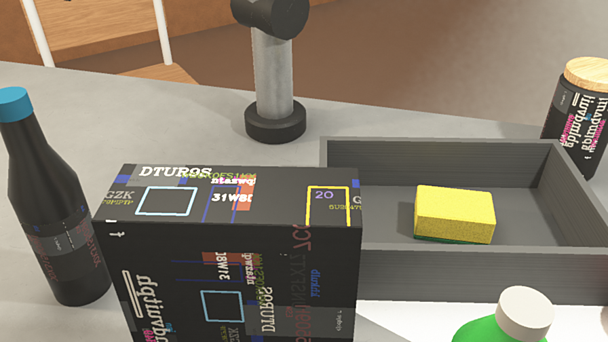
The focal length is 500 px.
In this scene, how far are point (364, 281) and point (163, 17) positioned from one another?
4.779 ft

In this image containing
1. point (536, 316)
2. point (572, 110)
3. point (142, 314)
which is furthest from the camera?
point (572, 110)

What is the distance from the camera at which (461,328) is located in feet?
1.11

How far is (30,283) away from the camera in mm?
544

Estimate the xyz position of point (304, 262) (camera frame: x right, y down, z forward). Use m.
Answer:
(0.000, 0.061, 0.332)

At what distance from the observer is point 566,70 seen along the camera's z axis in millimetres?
621

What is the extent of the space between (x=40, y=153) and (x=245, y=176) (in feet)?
0.66

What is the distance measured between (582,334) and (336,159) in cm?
33.1

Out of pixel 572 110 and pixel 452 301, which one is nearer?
pixel 452 301

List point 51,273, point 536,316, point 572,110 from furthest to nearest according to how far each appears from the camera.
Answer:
point 572,110 > point 51,273 > point 536,316

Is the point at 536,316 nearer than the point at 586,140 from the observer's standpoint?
Yes

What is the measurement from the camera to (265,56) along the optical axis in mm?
693

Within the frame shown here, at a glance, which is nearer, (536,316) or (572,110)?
(536,316)

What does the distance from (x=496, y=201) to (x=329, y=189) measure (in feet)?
1.25

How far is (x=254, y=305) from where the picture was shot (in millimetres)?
360

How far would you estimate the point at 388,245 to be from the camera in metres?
0.48

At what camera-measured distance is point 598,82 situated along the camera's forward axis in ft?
1.93

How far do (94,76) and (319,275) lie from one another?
0.78 m

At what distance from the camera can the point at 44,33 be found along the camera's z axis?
5.033 ft

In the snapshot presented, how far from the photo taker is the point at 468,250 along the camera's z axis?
0.47 m

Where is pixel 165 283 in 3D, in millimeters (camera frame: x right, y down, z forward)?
(-97, 79, 350)

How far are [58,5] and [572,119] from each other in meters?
1.47

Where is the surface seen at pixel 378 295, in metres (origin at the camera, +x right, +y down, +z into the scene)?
(0.078, 0.129, 0.516)
